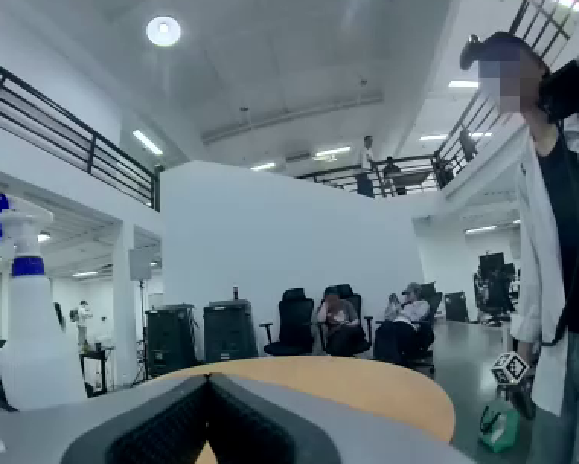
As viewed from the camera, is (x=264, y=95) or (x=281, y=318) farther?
(x=264, y=95)

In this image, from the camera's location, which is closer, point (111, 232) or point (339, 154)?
point (111, 232)

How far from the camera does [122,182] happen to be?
109.74 inches

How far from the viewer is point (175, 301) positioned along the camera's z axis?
2.831 meters

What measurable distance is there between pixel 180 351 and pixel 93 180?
226.0 centimetres

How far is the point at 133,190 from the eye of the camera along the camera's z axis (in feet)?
9.883

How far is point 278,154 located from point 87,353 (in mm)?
6413

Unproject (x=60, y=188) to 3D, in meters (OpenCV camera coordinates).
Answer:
(-2.214, -0.541, 1.562)

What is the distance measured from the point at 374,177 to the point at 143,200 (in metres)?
4.308

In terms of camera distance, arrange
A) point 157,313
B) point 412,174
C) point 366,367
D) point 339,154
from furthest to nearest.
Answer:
point 339,154
point 412,174
point 157,313
point 366,367

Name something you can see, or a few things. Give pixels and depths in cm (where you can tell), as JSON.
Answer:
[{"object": "bottle", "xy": [32, 322]}, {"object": "table", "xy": [384, 396], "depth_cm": 55.2}]

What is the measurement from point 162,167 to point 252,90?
2.557 m

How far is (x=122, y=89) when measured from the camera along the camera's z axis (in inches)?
127.21

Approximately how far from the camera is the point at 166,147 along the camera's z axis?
16.176 feet

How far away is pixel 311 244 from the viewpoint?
301.5 centimetres

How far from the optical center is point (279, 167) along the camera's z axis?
260.06 inches

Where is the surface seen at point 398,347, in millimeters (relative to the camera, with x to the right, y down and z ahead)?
(1073, 1021, 2029)

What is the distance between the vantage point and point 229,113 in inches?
197.91
